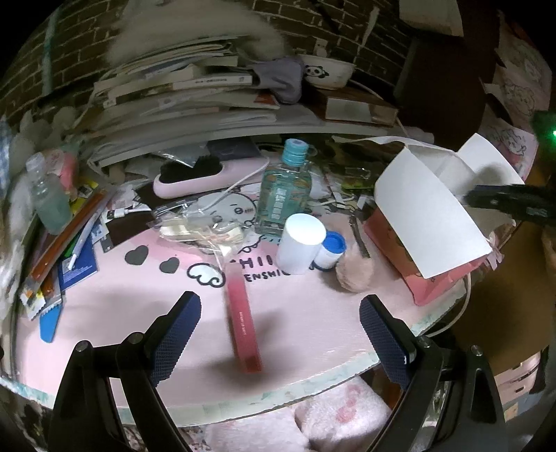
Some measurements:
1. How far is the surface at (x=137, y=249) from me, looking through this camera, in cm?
The surface at (x=137, y=249) sits 19.9 cm from the camera.
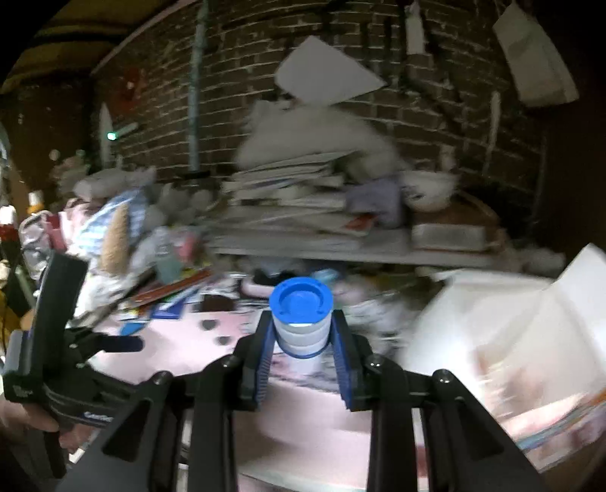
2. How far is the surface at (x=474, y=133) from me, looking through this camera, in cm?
The surface at (x=474, y=133) sits 46.0 cm from the camera.
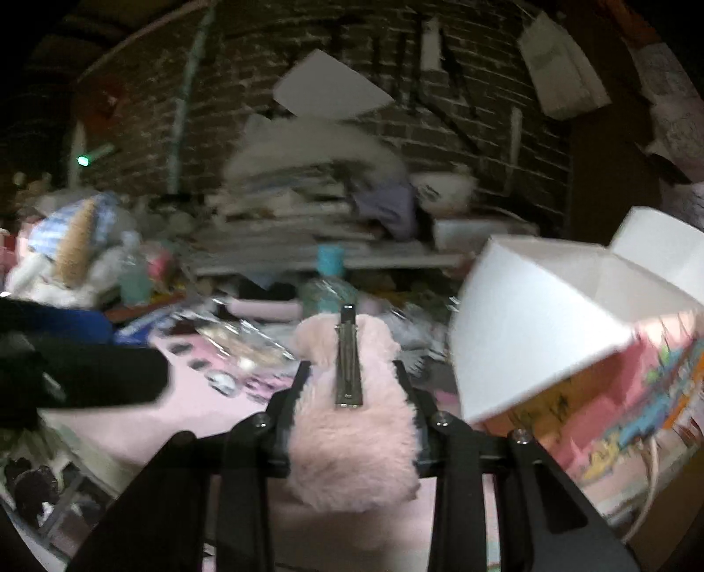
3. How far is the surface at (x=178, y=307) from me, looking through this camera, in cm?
The surface at (x=178, y=307) sits 32.3 cm from the camera.
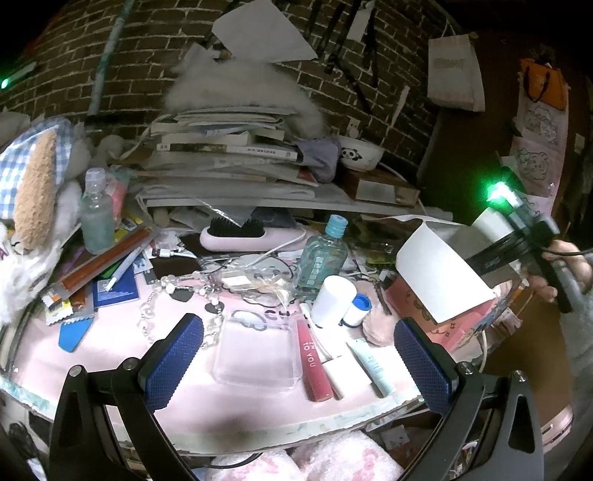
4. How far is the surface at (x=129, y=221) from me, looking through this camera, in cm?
The surface at (x=129, y=221) sits 28.1 cm from the camera.
